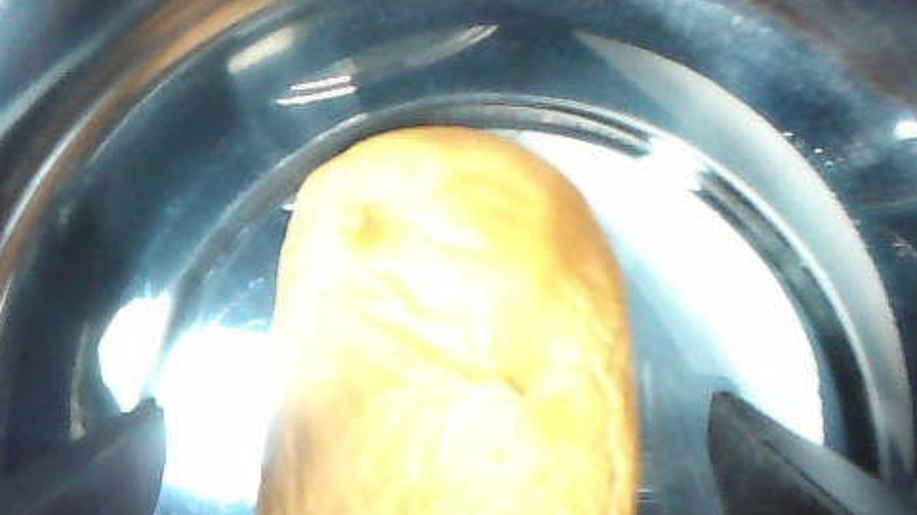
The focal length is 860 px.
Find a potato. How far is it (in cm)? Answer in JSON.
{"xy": [447, 500], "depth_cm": 9.4}
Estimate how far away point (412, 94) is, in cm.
14.7
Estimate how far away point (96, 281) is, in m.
0.15
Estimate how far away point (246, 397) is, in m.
0.16
